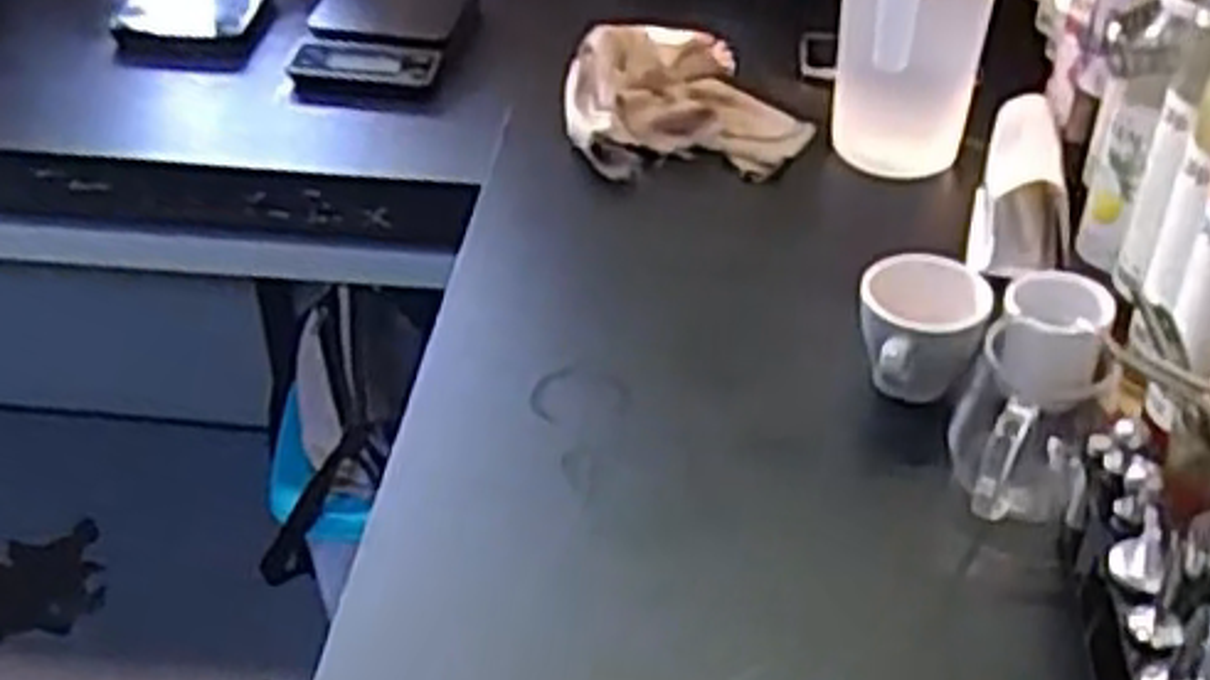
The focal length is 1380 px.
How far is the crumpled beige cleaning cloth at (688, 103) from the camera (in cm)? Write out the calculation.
Opposite edges: (563, 123), (812, 123)
True size ≈ 21.4 cm
Apparent size = 812 − 563 = 249 px
Distance from the camera = focal length × true size / apparent size = 1380 × 21.4 / 249 = 118.6 cm
